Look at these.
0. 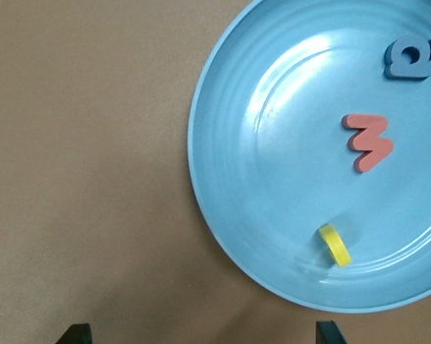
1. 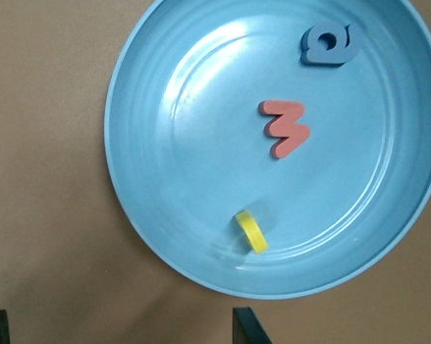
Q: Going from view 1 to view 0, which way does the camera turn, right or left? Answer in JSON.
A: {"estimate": "left"}
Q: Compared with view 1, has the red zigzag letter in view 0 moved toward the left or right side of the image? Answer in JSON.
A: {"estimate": "right"}
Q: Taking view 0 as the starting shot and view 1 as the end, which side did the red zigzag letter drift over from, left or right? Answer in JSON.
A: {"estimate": "right"}
